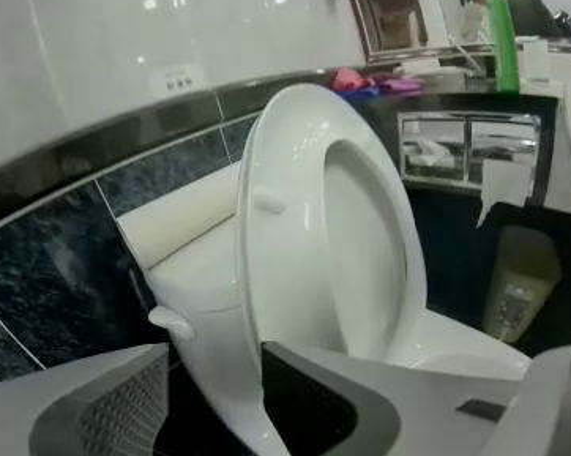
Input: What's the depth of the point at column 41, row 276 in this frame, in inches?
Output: 8.3 in
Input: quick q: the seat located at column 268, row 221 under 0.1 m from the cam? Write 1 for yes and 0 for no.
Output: 0
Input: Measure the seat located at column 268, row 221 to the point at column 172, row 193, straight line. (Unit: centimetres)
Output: 19.6 cm
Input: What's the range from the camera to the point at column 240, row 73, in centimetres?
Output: 40.5 cm
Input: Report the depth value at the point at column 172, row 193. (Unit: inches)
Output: 12.3 in
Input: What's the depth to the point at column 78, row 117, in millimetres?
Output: 216 mm
